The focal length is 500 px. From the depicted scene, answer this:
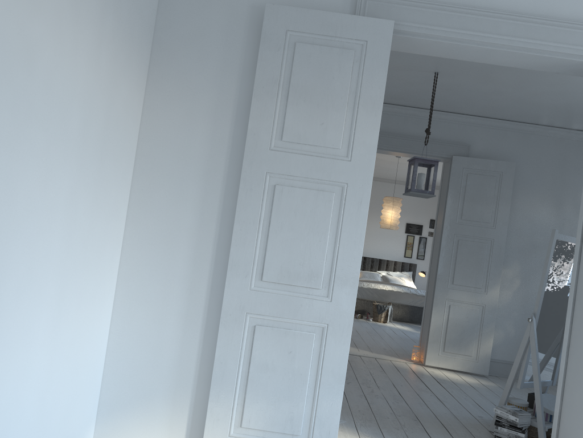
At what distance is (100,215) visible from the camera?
2.29m

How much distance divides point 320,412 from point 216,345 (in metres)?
0.62

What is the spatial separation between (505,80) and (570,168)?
1866 millimetres

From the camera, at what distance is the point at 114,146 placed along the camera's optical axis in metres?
2.34

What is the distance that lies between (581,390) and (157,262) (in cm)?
234

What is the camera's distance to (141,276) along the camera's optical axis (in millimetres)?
2629

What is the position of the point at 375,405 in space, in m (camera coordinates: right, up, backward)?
(0.64, -1.36, -3.86)

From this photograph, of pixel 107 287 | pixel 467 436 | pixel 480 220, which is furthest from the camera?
pixel 480 220

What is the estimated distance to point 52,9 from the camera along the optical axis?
1.64 metres

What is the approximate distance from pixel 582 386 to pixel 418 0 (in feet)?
7.25

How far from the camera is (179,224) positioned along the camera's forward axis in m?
2.63

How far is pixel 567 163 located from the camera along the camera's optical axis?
567 cm

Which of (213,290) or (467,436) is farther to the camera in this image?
(467,436)

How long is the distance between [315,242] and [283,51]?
0.99 m

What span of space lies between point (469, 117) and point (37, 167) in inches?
194

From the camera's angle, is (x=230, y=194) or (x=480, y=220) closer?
(x=230, y=194)

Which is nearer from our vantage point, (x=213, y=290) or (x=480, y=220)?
(x=213, y=290)

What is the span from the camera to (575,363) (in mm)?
2775

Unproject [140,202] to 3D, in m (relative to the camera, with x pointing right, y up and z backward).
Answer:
(-0.79, 0.14, -2.64)

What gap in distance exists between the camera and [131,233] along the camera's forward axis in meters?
2.64

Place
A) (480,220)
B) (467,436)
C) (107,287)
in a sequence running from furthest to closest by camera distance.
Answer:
(480,220) > (467,436) > (107,287)

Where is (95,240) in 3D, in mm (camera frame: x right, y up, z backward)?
(-882, -57, -2270)

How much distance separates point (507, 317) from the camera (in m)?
5.63
